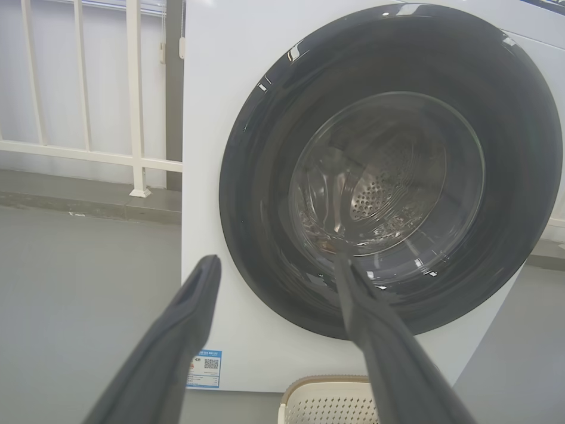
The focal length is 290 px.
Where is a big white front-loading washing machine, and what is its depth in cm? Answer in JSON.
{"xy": [385, 114], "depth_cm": 39.9}
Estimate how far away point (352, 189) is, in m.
0.475
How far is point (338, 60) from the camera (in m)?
0.333
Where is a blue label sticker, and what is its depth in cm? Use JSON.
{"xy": [207, 362], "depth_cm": 55.0}
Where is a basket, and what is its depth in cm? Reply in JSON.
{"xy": [326, 402], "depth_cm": 53.2}
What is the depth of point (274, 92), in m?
0.343
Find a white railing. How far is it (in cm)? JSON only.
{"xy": [138, 162], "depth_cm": 127.6}
